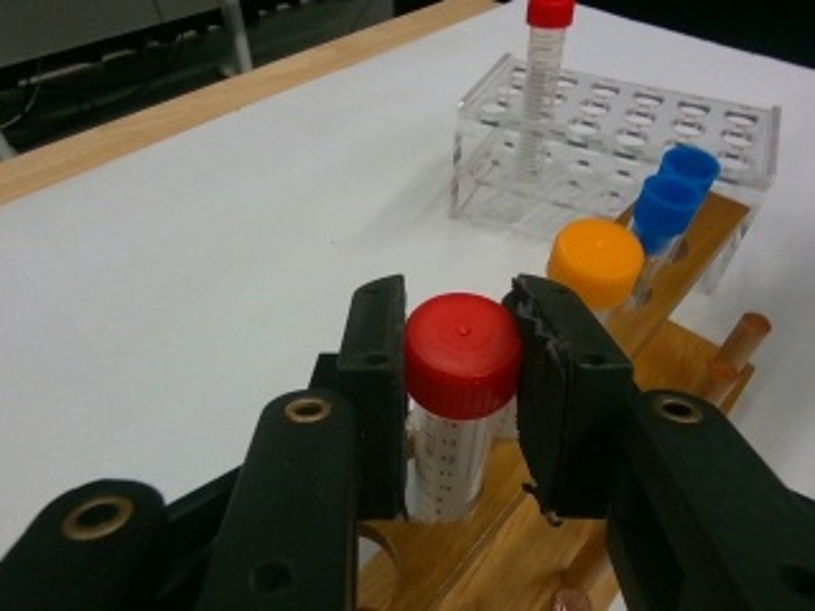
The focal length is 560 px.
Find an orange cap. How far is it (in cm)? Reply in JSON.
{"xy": [597, 255], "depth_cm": 12.8}
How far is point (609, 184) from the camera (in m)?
0.28
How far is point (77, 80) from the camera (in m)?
1.89
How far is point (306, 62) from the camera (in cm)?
55.1
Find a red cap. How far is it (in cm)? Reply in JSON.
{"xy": [462, 337], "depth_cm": 9.2}
